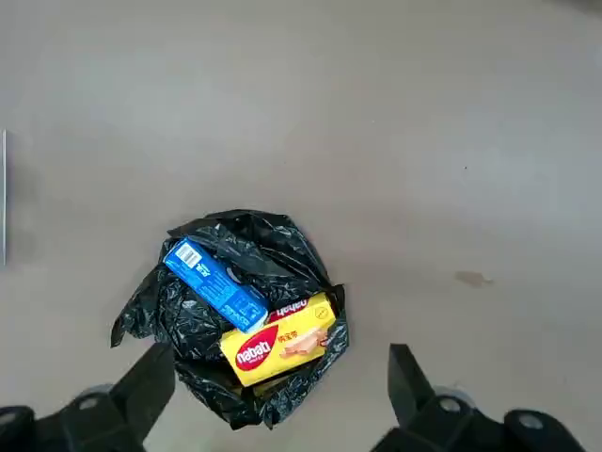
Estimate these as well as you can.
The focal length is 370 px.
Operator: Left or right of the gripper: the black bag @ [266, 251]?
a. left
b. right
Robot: a
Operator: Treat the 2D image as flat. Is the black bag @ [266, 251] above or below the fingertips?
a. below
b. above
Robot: b
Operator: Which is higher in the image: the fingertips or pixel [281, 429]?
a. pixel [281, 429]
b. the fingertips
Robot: b
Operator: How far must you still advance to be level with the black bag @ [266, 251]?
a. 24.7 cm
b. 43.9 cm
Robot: b
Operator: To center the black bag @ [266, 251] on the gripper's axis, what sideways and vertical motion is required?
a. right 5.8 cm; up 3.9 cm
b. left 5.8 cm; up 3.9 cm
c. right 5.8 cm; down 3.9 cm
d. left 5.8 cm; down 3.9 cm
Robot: d
